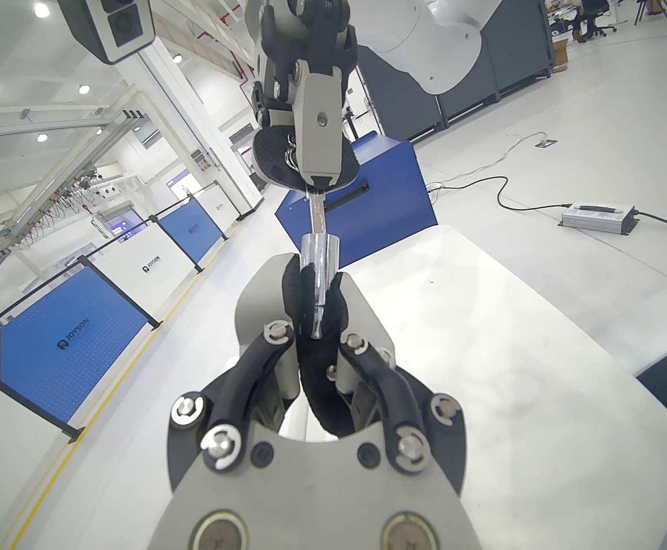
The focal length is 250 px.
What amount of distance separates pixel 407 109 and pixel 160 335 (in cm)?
446.2

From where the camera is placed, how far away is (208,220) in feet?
17.947

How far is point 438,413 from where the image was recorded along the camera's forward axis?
0.236 feet

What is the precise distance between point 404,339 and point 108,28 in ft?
1.492

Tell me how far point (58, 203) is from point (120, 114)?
229.6 cm

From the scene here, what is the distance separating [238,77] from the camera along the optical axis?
6609 mm

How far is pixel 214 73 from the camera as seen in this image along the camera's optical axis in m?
6.316

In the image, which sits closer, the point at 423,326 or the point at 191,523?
the point at 191,523

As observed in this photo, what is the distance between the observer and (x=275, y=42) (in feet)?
0.364

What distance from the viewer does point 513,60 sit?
3.055 m

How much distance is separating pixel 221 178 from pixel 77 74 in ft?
10.213

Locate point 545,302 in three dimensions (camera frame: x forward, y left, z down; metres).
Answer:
(0.338, -0.321, 0.032)

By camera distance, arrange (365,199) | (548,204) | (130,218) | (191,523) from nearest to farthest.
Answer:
(191,523), (365,199), (548,204), (130,218)

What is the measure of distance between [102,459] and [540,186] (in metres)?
3.517

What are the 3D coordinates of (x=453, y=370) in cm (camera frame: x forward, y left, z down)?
(33.6, -18.4, 12.4)

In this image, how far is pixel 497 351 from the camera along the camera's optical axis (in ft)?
1.058

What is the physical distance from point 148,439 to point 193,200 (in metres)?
4.869

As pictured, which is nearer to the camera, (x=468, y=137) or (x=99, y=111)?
(x=468, y=137)

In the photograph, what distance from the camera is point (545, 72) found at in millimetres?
3173

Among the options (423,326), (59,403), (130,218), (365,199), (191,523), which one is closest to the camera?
(191,523)

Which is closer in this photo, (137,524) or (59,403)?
(137,524)

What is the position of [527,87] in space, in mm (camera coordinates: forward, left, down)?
(3300, -3001, -2773)

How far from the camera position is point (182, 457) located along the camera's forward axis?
60mm
